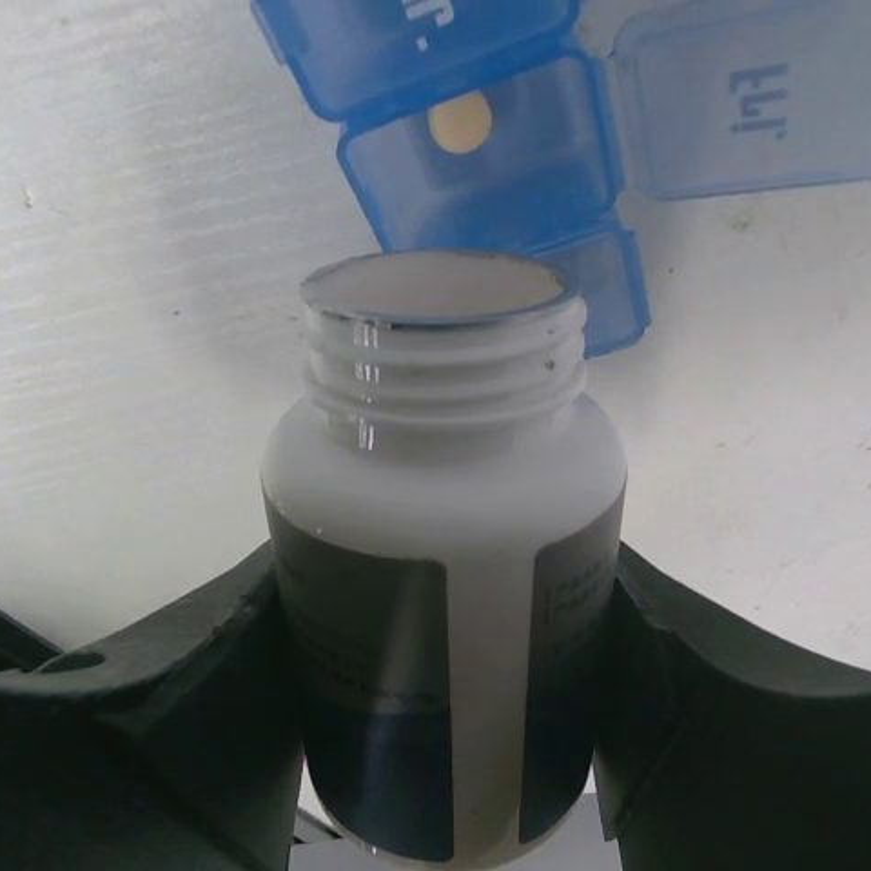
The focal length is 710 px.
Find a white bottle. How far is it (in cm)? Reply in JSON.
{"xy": [447, 470], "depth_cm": 8.7}
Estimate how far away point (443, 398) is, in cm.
8.4
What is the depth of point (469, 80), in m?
0.09
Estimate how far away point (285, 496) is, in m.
0.09
